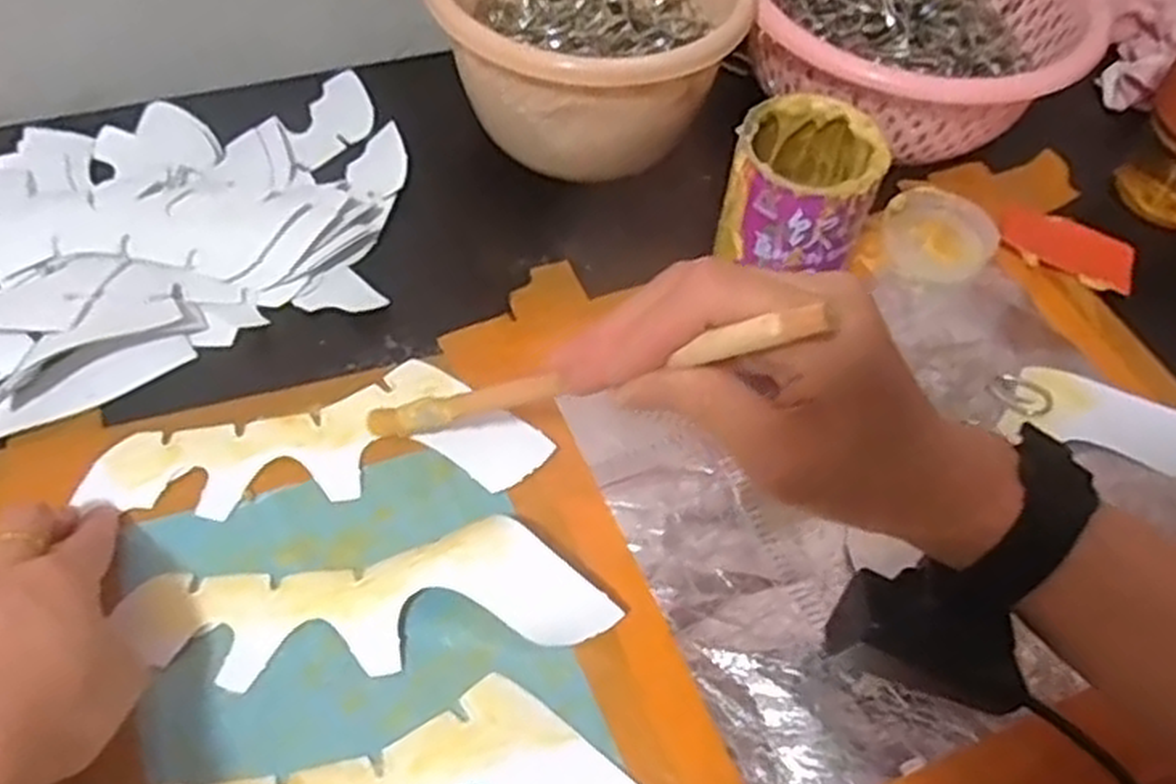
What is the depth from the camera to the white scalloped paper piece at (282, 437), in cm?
42.7
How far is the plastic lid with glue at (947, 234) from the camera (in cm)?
53.0
